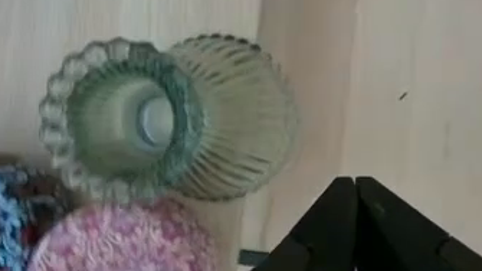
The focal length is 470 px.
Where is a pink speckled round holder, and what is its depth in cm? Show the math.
Pixel: (125, 247)
Opposite edges: (37, 245), (213, 243)
Size in the image = √((213 − 37)² + (245 − 243)²) = 176 px
Real size ≈ 6.0 cm
Depth = focal length × real size ÷ size in the image = 470 × 6.0 ÷ 176 = 16.0 cm
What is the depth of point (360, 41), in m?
0.340
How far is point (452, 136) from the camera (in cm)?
33.6
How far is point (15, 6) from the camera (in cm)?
20.4
